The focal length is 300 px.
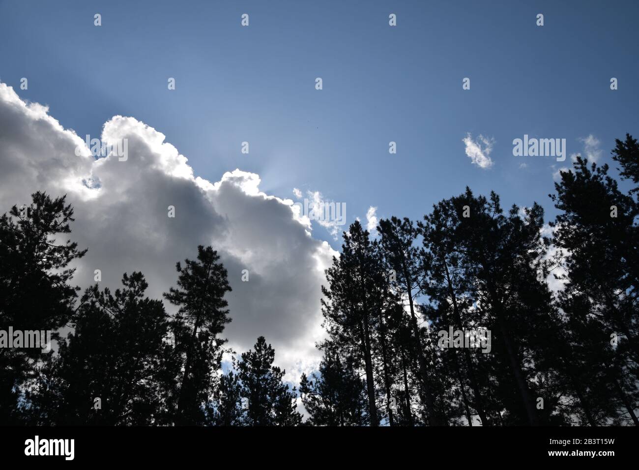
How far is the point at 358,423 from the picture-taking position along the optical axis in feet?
71.5

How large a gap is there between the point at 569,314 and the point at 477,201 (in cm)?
779

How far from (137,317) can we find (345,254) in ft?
43.5

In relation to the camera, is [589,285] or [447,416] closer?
[589,285]

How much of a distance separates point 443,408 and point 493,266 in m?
10.5

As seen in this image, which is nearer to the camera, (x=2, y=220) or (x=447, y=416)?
(x=2, y=220)

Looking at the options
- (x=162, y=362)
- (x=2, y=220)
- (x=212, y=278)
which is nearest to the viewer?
(x=2, y=220)

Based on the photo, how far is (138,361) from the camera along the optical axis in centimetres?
1695

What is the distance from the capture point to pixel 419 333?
15.7 meters

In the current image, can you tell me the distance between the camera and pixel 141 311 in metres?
18.0

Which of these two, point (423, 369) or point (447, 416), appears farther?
point (447, 416)

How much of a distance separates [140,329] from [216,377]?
546 centimetres

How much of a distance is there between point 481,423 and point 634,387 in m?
8.53

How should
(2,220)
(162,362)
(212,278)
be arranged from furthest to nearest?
(212,278) > (162,362) > (2,220)

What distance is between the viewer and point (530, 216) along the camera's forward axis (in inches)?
604

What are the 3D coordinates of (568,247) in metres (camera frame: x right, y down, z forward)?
(12.94, 0.65, 15.37)

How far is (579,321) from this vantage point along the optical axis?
15.7 m

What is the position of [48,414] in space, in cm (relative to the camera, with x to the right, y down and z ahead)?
(-1416, 940, 1548)

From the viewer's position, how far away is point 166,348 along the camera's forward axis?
17.6 m

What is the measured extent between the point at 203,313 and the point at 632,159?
25.3 m

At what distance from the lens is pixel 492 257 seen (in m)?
15.3

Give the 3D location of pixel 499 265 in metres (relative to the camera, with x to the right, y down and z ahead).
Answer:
(9.18, 1.54, 15.07)

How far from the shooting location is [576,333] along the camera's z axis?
15.6m
